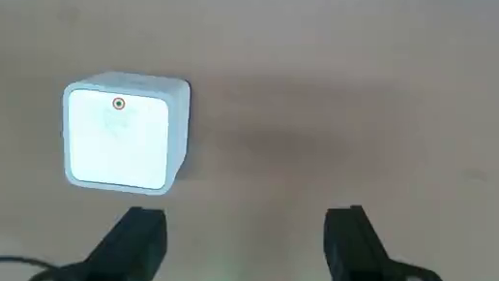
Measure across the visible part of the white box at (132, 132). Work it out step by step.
Physical size ≈ 17.1 cm
Opposite edges: (63, 125), (186, 138)
Apparent size = sqrt((186 - 63)^2 + (138 - 125)^2) = 124 px
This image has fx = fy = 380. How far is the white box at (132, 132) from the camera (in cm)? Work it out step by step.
Distance from the camera = focal length * physical size / apparent size = 380 * 17.1 / 124 = 52.4 cm
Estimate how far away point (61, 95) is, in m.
0.611
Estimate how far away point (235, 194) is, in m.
0.652
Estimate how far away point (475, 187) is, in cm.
64.4
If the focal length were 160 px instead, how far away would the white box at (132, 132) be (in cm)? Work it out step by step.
Distance from the camera = focal length * physical size / apparent size = 160 * 17.1 / 124 = 22.1 cm
